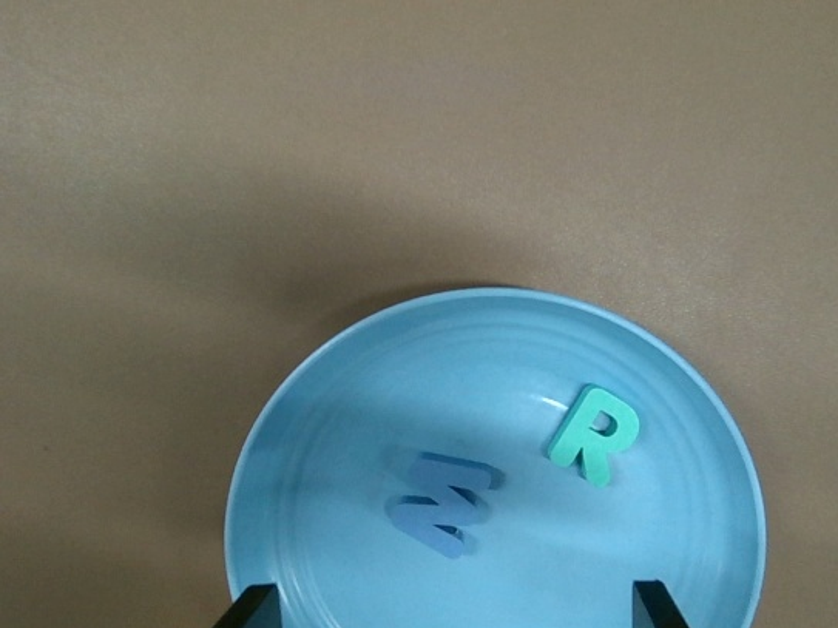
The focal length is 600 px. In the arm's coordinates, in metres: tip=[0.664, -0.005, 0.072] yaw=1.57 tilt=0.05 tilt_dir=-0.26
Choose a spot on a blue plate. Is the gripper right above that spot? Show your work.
Blue plate: at (457, 613)
Where the gripper would land: (469, 502)
Error right in the image ≈ -0.006 m
Error up in the image ≈ -0.049 m
Image right, in the arm's axes = (cos(yaw), sin(yaw)) = (cos(1.57), sin(1.57)) = (0.001, 1.000)
Image up, in the arm's axes = (-sin(yaw), cos(yaw)) = (-1.000, 0.001)
Move = error right × image right + error up × image up = -0.006 × (0.001, 1.000) + (-0.049) × (-1.000, 0.001) = (0.049, -0.006) m
Goal = tip + move = (0.664, -0.005) + (0.049, -0.006) = (0.713, -0.011) m
Length of the move = √(0.049² + (-0.006)²) = 0.049 m
Lined up (within 0.02 m)? 0.049 ≥ 0.02, so no
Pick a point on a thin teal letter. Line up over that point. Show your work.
Thin teal letter: at (577, 438)
Where the gripper would land: (469, 502)
Error right in the image ≈ 0.042 m
Error up in the image ≈ 0.025 m
Image right, in the arm's axes = (cos(yaw), sin(yaw)) = (cos(1.57), sin(1.57)) = (0.001, 1.000)
Image up, in the arm's axes = (-sin(yaw), cos(yaw)) = (-1.000, 0.001)
Move = error right × image right + error up × image up = 0.042 × (0.001, 1.000) + 0.025 × (-1.000, 0.001) = (-0.025, 0.042) m
Goal = tip + move = (0.664, -0.005) + (-0.025, 0.042) = (0.639, 0.037) m
Length of the move = √((-0.025)² + 0.042²) = 0.049 m
Lined up before the move (within 0.02 m)? 0.049 ≥ 0.02, so no
